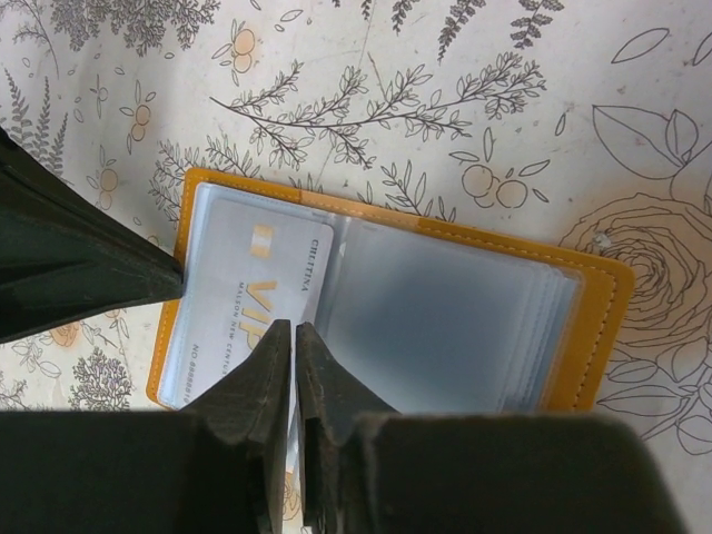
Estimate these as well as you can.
lateral gap to the floral cloth at (537, 119) = right 6.8 centimetres
L/R of the card holder at (465, 316) w.r.t. gripper = right
the floral cloth at (537, 119) z-depth = 13.2 centimetres
